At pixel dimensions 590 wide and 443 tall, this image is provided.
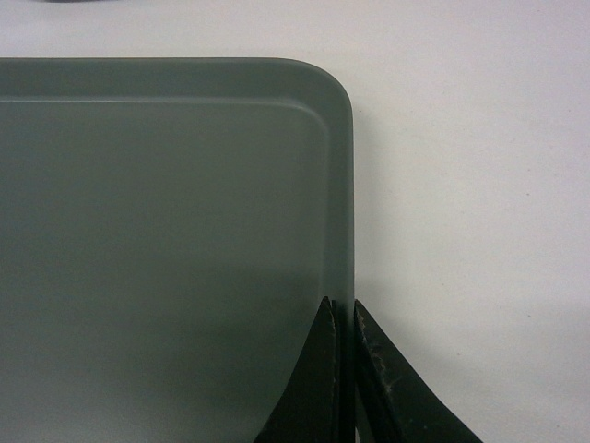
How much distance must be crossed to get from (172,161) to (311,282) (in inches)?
2.88

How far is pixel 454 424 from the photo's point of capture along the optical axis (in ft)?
0.202

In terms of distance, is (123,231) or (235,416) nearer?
(235,416)

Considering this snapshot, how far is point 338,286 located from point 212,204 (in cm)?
5.5

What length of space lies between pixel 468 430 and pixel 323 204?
8.5 centimetres

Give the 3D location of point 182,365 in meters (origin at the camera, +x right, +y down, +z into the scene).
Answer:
(-0.034, 0.039, 0.103)

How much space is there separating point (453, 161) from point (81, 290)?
0.460ft

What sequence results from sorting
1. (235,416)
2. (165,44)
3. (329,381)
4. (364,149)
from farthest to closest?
1. (165,44)
2. (364,149)
3. (235,416)
4. (329,381)

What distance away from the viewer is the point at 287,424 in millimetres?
60

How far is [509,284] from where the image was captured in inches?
4.59

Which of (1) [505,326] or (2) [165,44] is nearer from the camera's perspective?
(1) [505,326]

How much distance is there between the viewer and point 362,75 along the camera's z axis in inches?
6.69

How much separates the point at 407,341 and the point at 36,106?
7.40 inches

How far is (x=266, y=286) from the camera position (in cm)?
11.4

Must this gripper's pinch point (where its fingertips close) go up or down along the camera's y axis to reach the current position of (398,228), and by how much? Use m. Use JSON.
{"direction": "up", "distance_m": 0.023}

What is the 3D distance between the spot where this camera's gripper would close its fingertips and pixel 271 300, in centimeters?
2.1

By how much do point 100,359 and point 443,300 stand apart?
103 millimetres

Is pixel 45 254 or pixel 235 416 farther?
pixel 45 254

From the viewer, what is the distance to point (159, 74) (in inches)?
6.69

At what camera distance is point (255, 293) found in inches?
4.46

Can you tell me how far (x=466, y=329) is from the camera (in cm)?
10.9

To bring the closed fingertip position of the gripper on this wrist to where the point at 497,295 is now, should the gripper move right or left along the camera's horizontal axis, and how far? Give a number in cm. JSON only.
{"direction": "right", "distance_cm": 5.2}

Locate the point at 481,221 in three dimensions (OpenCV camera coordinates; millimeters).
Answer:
(65, -2, 131)

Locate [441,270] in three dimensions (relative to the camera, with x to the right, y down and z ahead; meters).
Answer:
(0.045, 0.014, 0.119)

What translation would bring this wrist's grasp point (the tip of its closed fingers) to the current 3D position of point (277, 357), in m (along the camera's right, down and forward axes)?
(-0.016, 0.014, 0.002)

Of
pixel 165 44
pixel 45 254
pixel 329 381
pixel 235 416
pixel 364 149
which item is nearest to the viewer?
pixel 329 381

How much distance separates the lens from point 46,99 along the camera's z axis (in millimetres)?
172
